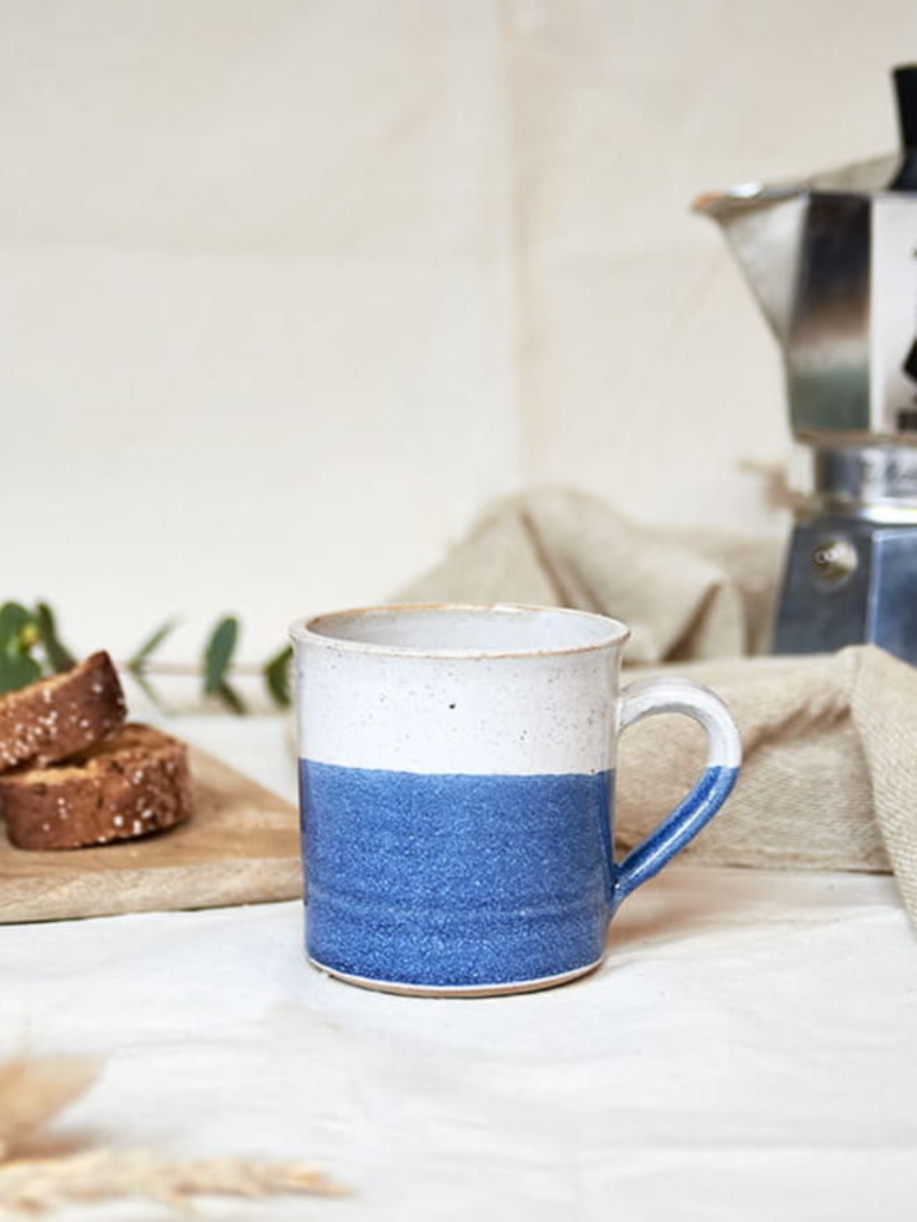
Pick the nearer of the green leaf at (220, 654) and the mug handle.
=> The mug handle is closer.
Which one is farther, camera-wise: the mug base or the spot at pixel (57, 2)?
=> I think the spot at pixel (57, 2).
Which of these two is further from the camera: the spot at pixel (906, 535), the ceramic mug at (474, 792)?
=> The spot at pixel (906, 535) is the farther one.
